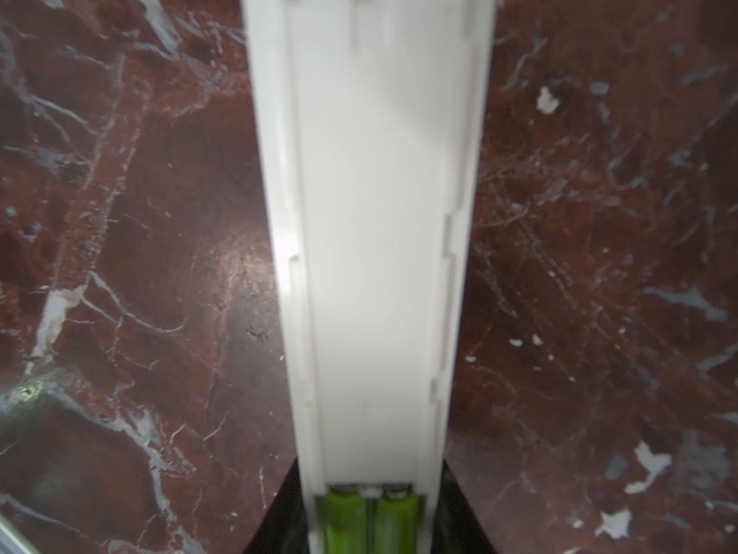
(1) How much distance separates the camera from the spot at (224, 162)?
Solution: 10.5cm
(2) Ranking the spot at (682, 349) and the spot at (255, 423) by distance from the camera, which comes out farther?
Solution: the spot at (255, 423)
(3) Depth of the spot at (109, 380) from the viewer?
Solution: 13.0cm
(4) From the camera's point of view, is the spot at (207, 289) more than 20cm away? Reply YES or NO.
Solution: NO
(5) please estimate depth for the spot at (638, 360)
Solution: 9.4cm
(6) How far back from the lens is the spot at (62, 244)?
Solution: 12.2cm
(7) Not the pixel distance, the real one: how far is the spot at (255, 423) from the spot at (224, 162)?
Solution: 9.1cm
